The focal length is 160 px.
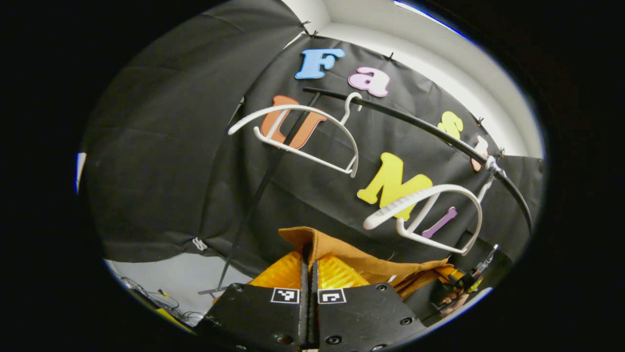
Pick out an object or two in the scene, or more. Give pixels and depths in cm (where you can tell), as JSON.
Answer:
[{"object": "brown garment", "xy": [361, 261]}, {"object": "pale floor", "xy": [171, 276]}, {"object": "black rail", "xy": [425, 124], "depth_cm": 19.3}, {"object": "black pole", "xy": [259, 195], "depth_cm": 41.3}]

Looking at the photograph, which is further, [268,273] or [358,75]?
[358,75]

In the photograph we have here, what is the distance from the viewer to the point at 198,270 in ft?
2.52

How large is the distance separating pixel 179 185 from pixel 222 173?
28.1 cm

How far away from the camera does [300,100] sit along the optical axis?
0.72m

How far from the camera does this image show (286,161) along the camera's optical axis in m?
0.70

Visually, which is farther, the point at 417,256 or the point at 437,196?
the point at 417,256

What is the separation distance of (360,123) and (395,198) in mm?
438

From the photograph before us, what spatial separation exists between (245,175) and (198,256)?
3.157 ft

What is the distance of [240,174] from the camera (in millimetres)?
779

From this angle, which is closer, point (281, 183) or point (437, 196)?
point (437, 196)

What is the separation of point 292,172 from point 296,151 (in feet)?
1.53

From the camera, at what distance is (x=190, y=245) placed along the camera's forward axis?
2.838ft

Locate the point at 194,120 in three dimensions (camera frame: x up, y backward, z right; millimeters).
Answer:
(321, -548, -565)

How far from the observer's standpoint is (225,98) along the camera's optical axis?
61.1 centimetres

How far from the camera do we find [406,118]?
0.21 meters

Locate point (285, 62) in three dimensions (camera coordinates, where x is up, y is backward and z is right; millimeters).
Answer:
(772, -662, -151)

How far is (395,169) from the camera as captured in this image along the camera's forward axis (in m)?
0.64
